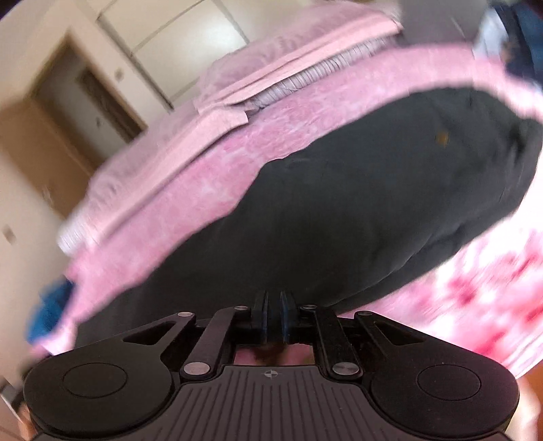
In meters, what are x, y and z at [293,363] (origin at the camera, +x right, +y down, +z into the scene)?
(0.018, 0.107, 0.196)

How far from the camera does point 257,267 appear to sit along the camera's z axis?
0.27 m

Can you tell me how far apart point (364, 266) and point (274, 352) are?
11.0 centimetres

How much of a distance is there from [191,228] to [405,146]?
41.2cm

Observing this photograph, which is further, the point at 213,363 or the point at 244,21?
the point at 244,21

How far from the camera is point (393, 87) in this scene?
461 millimetres

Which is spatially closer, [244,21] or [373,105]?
[373,105]

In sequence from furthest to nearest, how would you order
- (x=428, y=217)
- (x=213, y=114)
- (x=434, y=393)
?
1. (x=213, y=114)
2. (x=428, y=217)
3. (x=434, y=393)

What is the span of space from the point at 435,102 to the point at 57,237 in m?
2.37

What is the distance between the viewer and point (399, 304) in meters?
0.18

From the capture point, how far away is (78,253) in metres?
1.00

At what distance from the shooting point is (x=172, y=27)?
4.861 feet

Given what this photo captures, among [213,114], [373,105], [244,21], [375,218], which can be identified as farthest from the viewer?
[244,21]

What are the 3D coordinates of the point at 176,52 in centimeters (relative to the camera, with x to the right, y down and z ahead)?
(-81.9, -158.0, 165.1)

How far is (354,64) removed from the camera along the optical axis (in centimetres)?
68.6

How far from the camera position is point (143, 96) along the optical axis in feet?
5.89

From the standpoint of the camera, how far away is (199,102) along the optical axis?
0.72 m

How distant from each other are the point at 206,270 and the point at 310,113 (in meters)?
0.47

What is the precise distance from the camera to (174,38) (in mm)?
1557

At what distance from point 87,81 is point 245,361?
12.520 ft

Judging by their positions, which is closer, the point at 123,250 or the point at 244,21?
the point at 123,250

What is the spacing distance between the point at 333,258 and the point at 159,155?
0.73 metres

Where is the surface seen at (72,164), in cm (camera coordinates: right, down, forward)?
(-189.9, -68.4, 179.3)
